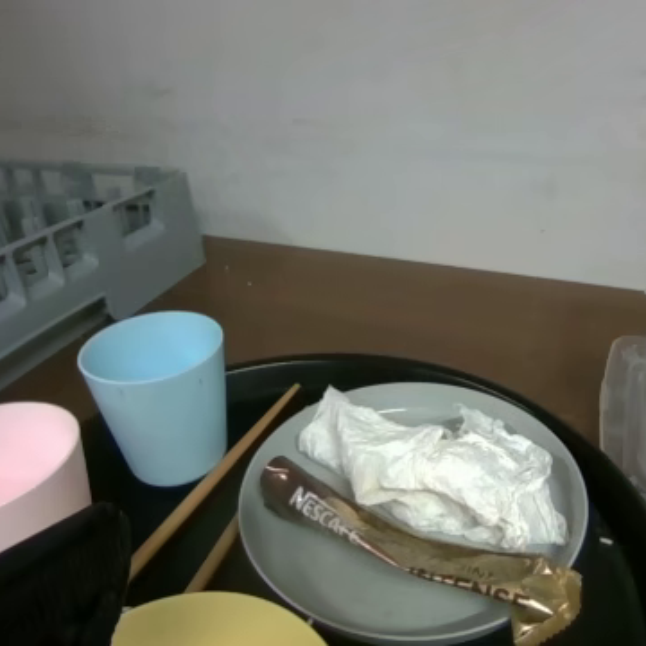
Along the approach axis, how far is the plate located at [390, 609] ahead of the jaws in centimeters? Digits only.
Answer:
12.1
Along the approach axis, how far is the blue cup located at [149, 361] ahead of the jaws in centimeters? Digits only.
Answer:
24.0
Along the approach axis, how far is the wooden chopstick located at [198, 494] ahead of the jaws in centimeters? Digits only.
Answer:
18.9
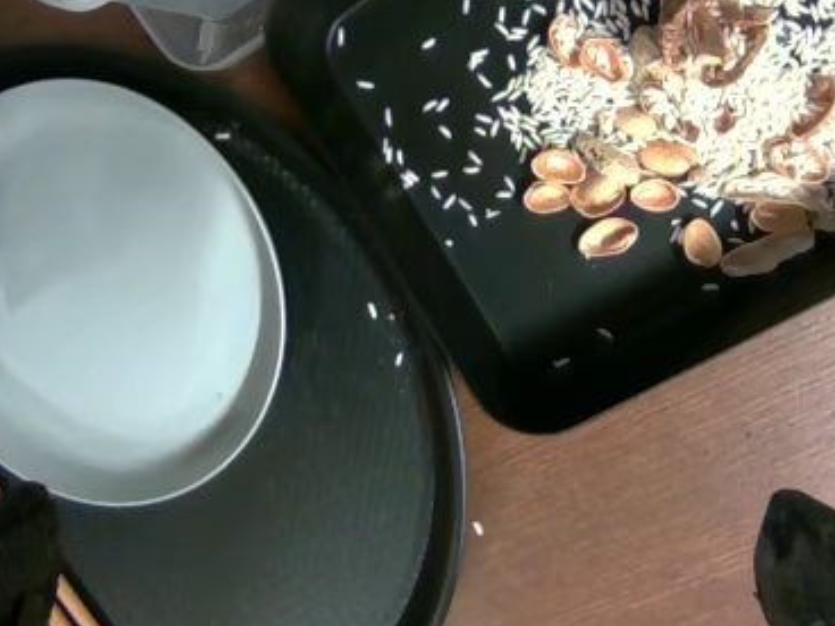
Along the approach axis, how far is the black rectangular tray located at [525, 305] ahead of the jaws in centimeters? Digits only.
Answer:
18.9
Along the approach axis, how far is the round tray located at [282, 570] ahead of the jaws in centimeters? Digits only.
Answer:
17.5
Along the approach axis, how far is the plate located at [85, 237] ahead of the jaws in centimeters? Digits only.
Answer:
23.3
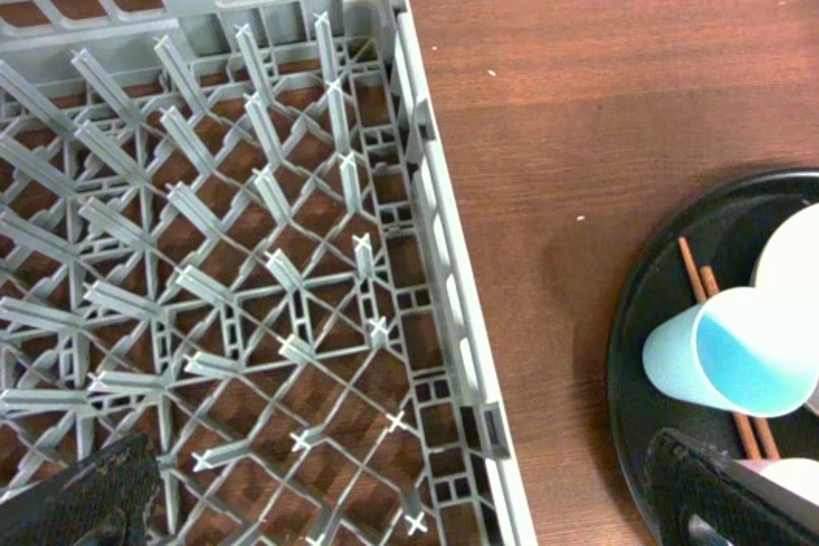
Along the approach axis, how far is the wooden chopstick located at [743, 427] ahead of the jaws in centimeters? Digits only.
Answer:
21.1
Along the approach axis, how far is the blue cup located at [731, 359] ahead of the jaws in centimeters? Digits only.
Answer:
21.3
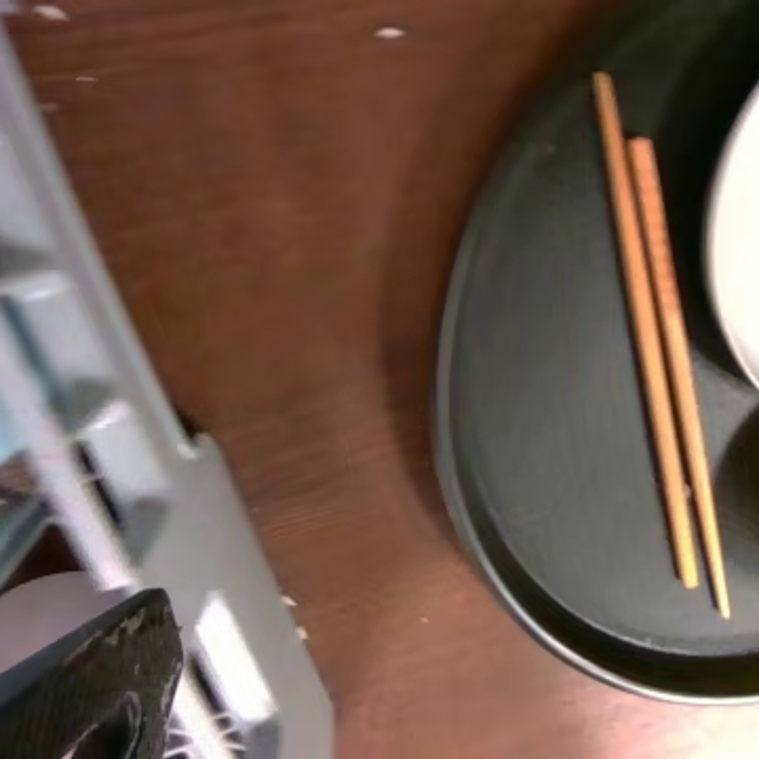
Along the approach axis, how far is the wooden chopstick located at [610, 119] ahead of the jaws in centimeters? Digits only.
Answer:
21.3
